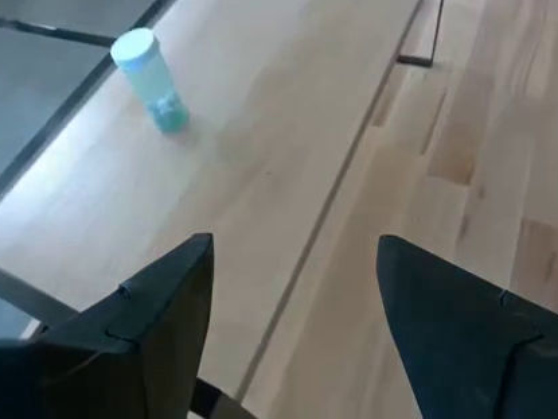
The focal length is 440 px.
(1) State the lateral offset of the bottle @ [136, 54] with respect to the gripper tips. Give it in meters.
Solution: Left by 0.080 m.
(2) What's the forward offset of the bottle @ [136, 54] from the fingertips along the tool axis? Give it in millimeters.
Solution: ~148 mm.
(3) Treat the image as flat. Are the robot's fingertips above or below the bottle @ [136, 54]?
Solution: Below.
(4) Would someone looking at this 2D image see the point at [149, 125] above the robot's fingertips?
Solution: Yes.
